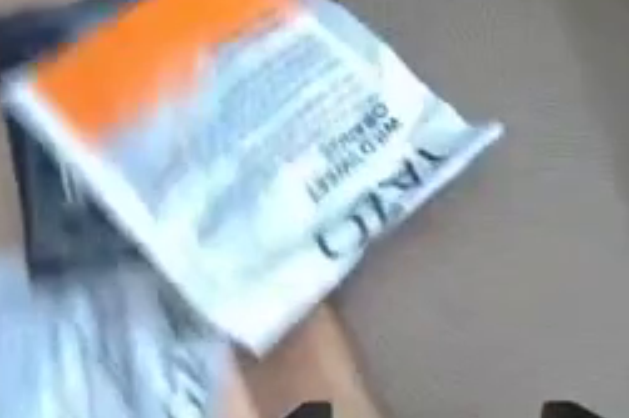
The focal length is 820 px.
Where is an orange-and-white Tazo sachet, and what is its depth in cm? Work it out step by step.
Position in the image: (254, 138)
Opposite edges: (124, 228), (351, 16)
Apparent size = √((351 - 124)² + (228 - 16)²) = 311 px
Real size ≈ 6.4 cm
Distance = focal length · real size / apparent size = 820 · 6.4 / 311 = 16.9 cm
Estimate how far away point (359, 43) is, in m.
0.17
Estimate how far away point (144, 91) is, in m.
0.16
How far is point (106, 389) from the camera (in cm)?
16.1
